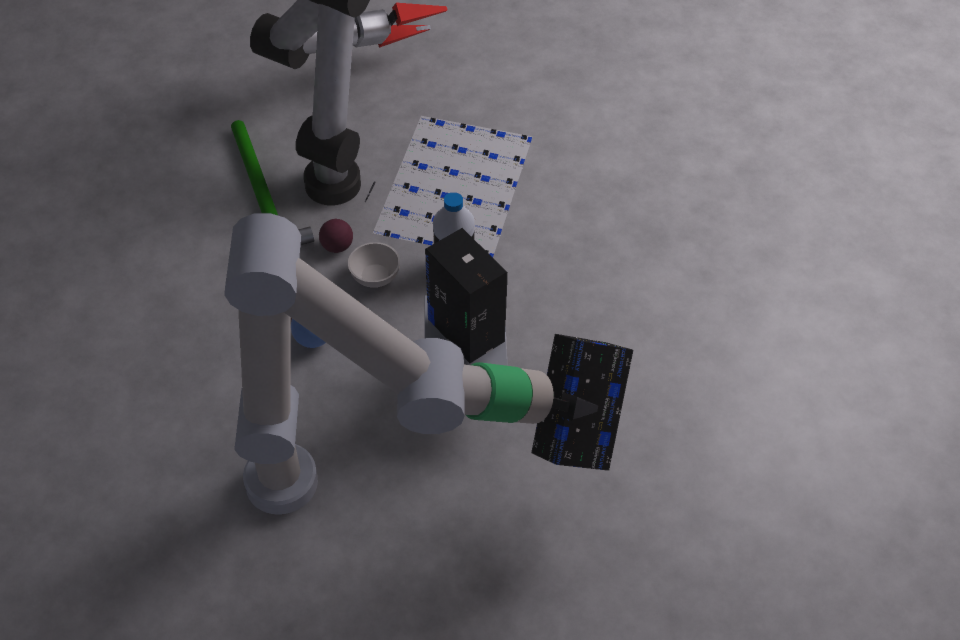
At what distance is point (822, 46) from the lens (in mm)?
2372

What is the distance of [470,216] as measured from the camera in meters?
1.925

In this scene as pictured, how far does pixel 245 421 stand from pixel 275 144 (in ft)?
2.444

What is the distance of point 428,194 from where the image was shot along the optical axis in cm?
212.5

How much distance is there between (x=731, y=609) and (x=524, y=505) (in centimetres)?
32.0

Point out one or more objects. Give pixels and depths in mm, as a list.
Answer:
- box (590,383): 1594 mm

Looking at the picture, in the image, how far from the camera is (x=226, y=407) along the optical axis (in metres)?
1.855

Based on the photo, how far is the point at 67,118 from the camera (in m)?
2.232

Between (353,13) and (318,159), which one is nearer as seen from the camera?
(353,13)

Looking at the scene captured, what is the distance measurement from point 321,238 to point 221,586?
0.608 m

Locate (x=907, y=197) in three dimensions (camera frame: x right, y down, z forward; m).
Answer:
(0.745, -0.214, 2.131)

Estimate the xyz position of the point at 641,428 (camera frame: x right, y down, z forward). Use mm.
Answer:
(243, 163, 1839)

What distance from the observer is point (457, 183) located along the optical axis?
214.1cm

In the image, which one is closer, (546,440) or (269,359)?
(269,359)

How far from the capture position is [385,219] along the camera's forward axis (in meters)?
2.089

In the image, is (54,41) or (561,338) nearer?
(561,338)

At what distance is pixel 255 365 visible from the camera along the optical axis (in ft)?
4.887

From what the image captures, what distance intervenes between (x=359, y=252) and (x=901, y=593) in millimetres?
974
